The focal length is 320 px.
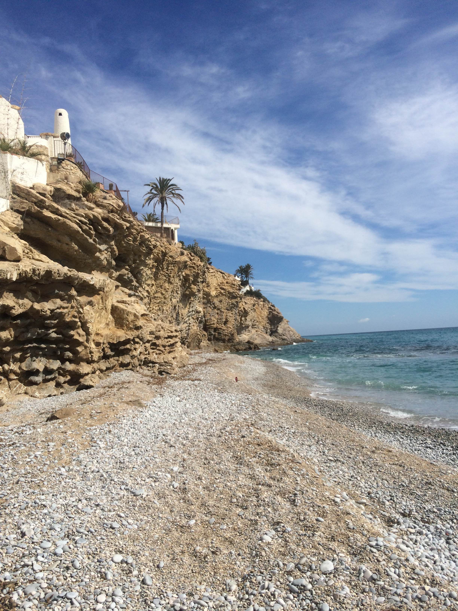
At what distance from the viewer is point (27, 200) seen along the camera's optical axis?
1340 centimetres

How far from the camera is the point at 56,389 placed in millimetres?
12812

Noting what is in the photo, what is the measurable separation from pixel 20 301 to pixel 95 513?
8.85 m

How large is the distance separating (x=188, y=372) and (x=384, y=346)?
56.8m

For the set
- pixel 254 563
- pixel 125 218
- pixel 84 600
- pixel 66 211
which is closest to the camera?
pixel 84 600

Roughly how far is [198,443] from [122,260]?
15390mm

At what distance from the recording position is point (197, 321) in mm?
42375

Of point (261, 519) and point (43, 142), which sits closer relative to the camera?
point (261, 519)

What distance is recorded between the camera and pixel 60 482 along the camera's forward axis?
6270 millimetres

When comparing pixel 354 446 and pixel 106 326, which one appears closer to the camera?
pixel 354 446

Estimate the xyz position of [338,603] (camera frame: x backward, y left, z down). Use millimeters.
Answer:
(-4242, -1436, 3917)

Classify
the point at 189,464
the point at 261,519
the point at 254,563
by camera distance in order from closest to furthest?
the point at 254,563 < the point at 261,519 < the point at 189,464

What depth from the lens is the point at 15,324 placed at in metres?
11.9

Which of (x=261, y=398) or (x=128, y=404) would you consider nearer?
(x=128, y=404)

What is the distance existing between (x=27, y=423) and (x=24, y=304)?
473 centimetres

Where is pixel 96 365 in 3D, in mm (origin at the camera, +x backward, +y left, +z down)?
(-15203, 6258, 2836)

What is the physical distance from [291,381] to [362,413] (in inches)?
356

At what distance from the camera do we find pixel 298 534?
5.45 m

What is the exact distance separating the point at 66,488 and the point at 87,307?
9649 mm

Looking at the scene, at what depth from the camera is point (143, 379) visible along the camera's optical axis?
16078 mm

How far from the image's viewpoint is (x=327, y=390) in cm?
2038

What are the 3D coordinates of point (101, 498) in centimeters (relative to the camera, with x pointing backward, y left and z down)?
(-601, 238, 360)

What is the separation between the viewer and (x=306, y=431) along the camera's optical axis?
1082 cm
